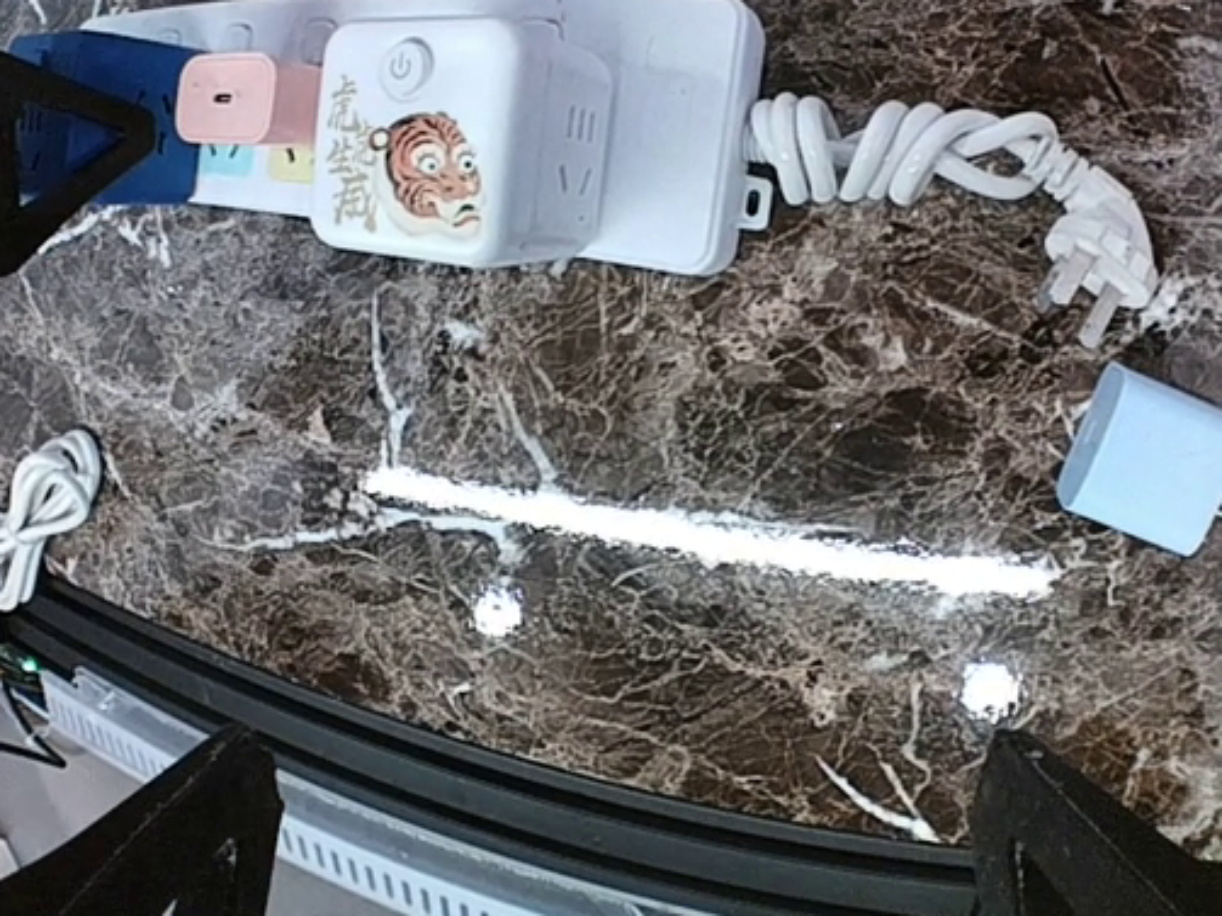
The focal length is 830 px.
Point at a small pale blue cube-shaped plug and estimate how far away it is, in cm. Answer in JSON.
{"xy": [1152, 460], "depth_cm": 19.0}
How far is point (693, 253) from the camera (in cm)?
22.2
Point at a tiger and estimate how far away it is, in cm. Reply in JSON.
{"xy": [431, 188], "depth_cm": 17.9}
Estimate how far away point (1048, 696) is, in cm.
23.4
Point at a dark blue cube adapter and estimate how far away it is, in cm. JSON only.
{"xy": [132, 71], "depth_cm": 24.2}
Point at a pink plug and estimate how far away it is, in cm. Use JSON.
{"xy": [241, 98], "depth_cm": 21.7}
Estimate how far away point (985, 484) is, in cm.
23.3
